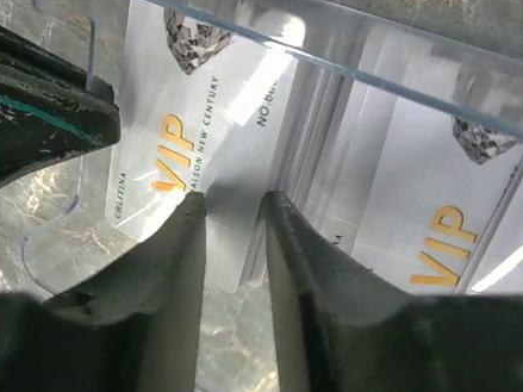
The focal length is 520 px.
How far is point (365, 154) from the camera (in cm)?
14.3
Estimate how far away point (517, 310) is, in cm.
3.3
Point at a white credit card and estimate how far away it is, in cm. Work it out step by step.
Location: (437, 191)
Edge pixels: (374, 180), (485, 226)
Apparent span = √((485 - 374)² + (226 - 180)²) = 120 px
Actual span ≈ 3.1 cm
Distance = focal length · actual span / apparent span = 520 · 3.1 / 120 = 13.4 cm
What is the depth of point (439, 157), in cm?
13.4
